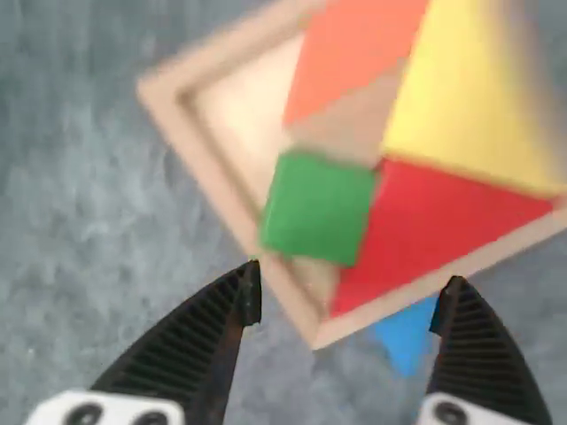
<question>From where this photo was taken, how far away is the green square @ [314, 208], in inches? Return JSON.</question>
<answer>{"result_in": 5.6}</answer>
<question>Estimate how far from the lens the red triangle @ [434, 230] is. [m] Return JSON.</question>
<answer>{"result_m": 0.149}</answer>
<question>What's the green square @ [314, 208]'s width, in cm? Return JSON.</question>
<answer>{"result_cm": 3.7}</answer>
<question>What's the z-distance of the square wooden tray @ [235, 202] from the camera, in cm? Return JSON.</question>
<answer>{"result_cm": 14.5}</answer>
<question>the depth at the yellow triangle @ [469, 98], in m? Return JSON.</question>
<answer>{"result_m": 0.137}</answer>
